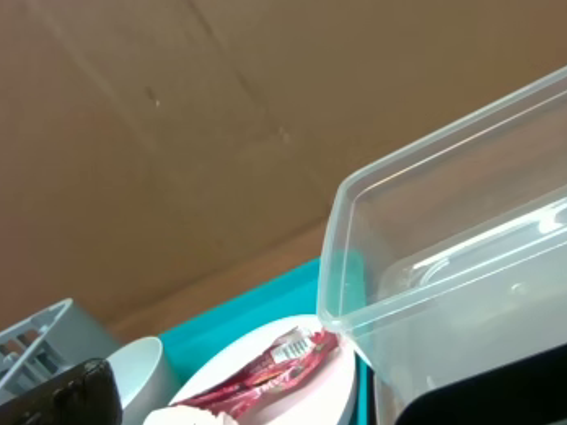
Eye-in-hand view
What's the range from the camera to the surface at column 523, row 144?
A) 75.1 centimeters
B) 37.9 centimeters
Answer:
B
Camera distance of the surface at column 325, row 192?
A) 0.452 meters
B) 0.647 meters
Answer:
B
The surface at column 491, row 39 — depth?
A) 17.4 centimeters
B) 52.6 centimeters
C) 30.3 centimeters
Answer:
B
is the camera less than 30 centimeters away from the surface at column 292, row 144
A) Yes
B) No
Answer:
B
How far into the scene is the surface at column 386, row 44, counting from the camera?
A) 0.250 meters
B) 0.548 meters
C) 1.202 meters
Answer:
B
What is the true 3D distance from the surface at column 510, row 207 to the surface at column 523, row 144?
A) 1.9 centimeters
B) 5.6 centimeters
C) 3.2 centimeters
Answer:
B
